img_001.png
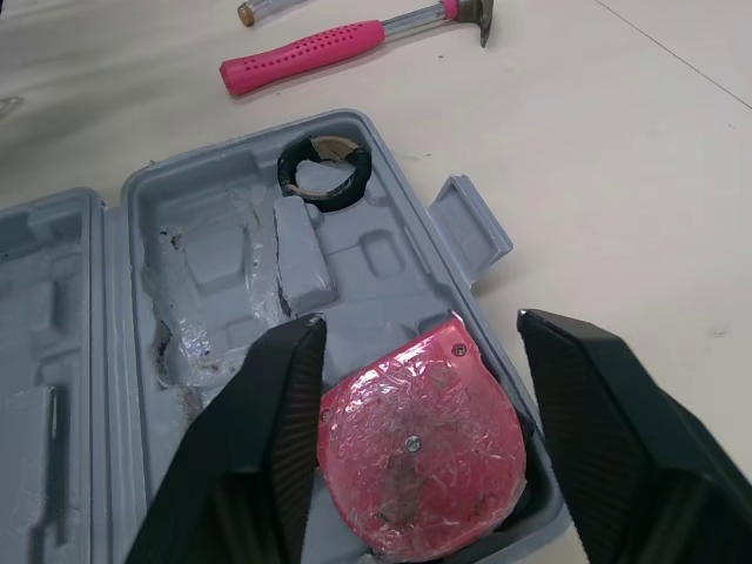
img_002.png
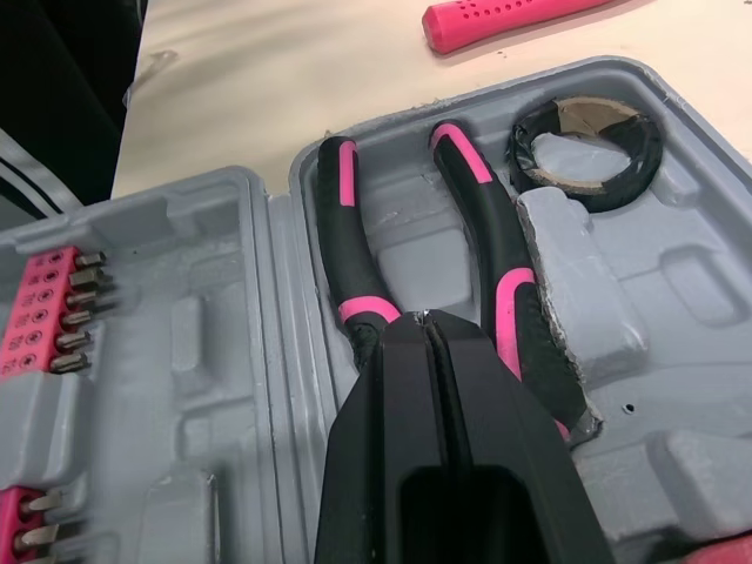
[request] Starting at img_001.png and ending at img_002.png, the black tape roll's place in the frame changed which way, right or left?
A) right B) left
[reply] A) right
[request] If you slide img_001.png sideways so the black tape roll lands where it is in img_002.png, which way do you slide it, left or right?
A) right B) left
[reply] A) right
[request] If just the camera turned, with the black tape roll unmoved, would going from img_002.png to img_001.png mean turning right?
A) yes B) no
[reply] A) yes
